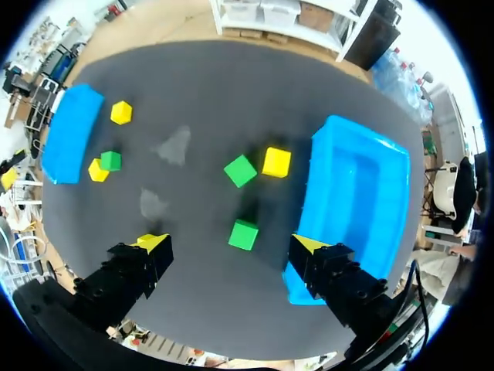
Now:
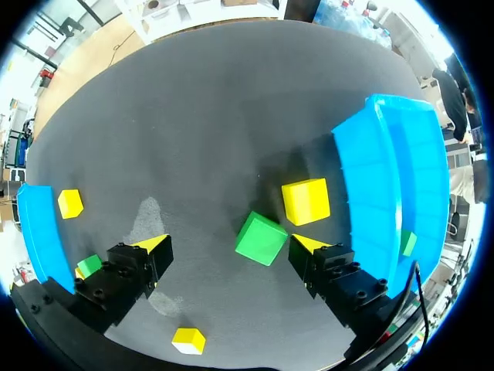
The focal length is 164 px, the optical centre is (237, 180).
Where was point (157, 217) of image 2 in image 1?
[184, 142]
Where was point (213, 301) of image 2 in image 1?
[189, 213]
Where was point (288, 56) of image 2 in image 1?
[307, 84]
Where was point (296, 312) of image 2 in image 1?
[241, 255]
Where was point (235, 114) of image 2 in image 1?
[257, 104]
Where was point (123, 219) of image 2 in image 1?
[159, 136]
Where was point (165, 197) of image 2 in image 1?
[196, 132]
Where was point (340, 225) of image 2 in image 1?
[295, 197]
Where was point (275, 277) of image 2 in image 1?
[238, 211]
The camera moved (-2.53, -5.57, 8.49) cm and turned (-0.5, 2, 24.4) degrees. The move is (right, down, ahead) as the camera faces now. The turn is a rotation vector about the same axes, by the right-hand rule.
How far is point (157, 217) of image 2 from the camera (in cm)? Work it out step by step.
Same point in image 1: (184, 142)
Lens distortion: too large to triangulate
Depth by eye ≈ 14.1 cm
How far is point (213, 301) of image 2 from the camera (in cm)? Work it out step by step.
Same point in image 1: (189, 213)
Lens distortion: too large to triangulate
Depth by eye ≈ 13.6 cm
